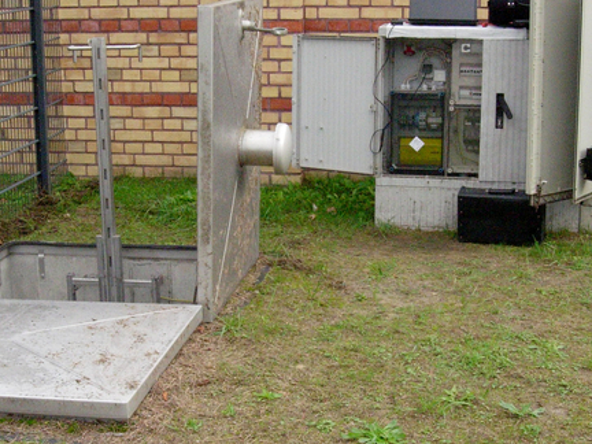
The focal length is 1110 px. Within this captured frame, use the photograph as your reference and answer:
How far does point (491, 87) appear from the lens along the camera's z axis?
23.7 ft

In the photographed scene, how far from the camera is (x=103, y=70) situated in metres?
5.60

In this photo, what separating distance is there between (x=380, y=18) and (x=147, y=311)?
3896 mm

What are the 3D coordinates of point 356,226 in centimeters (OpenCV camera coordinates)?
(43, 3, 777)

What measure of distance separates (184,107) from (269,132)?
3100mm

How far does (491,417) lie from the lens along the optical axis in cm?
449

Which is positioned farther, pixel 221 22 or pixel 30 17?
pixel 30 17

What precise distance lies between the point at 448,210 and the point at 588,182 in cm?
96

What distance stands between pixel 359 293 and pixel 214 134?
138cm

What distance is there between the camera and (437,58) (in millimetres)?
7488

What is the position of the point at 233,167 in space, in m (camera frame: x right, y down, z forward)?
(-0.33, -0.28, 5.84)

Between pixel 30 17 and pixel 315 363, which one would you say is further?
pixel 30 17

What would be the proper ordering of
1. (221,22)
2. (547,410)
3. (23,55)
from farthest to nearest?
(23,55) → (221,22) → (547,410)

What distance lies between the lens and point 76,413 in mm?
4423

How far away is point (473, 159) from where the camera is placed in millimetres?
7593

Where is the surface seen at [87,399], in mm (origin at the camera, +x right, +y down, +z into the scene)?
(-830, 705, 4408)

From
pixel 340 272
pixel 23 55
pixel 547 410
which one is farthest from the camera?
pixel 23 55

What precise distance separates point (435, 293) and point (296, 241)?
1.40m

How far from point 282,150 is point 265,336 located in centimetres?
101

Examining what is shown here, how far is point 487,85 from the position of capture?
7245mm

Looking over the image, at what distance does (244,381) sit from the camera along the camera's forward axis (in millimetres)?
4892

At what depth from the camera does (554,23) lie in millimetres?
6912

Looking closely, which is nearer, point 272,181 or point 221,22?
point 221,22
